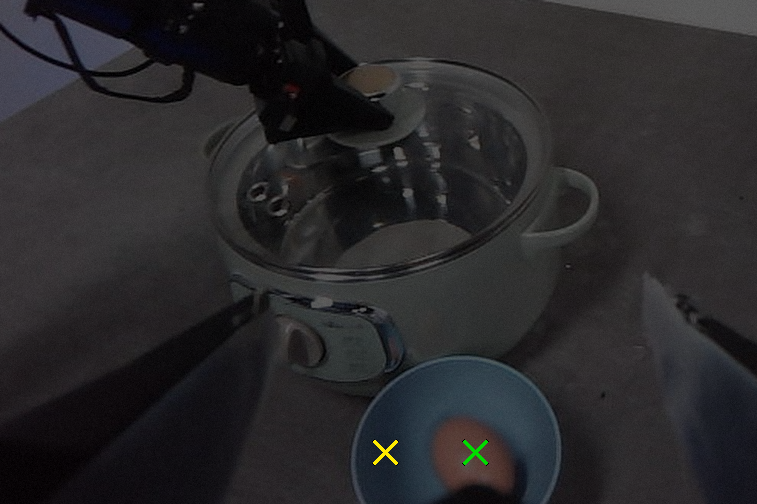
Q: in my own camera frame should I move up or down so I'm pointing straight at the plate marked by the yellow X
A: down
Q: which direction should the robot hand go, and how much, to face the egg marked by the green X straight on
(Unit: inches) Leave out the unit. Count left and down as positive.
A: (-0.2, 8.9)
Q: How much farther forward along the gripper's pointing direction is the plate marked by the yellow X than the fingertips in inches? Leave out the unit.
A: 8.4
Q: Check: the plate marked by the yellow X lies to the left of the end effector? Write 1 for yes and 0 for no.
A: 1
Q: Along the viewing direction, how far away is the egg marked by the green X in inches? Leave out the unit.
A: 16.0
